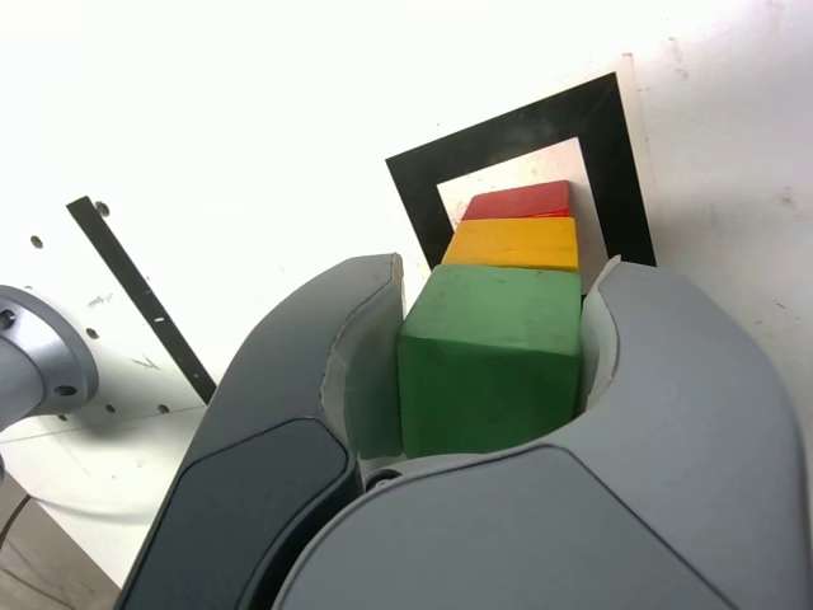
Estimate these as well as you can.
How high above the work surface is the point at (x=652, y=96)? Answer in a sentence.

It's 0.0 cm up.

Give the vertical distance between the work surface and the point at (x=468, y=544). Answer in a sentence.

It's 18.1 cm up.

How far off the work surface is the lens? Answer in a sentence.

The camera is at 21.5 cm.

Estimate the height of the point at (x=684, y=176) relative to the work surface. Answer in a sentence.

Its height is 0.0 cm.

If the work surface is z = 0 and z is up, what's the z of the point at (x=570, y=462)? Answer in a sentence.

Its height is 16.9 cm.

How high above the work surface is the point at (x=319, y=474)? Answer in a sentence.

It's 17.3 cm up.

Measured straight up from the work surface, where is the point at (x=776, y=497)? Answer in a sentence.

It's 16.9 cm up.

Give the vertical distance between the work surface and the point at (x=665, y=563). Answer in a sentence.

Its height is 18.0 cm.

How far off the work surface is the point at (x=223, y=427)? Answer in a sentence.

Its height is 16.8 cm.

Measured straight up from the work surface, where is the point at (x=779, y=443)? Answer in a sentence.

It's 16.1 cm up.

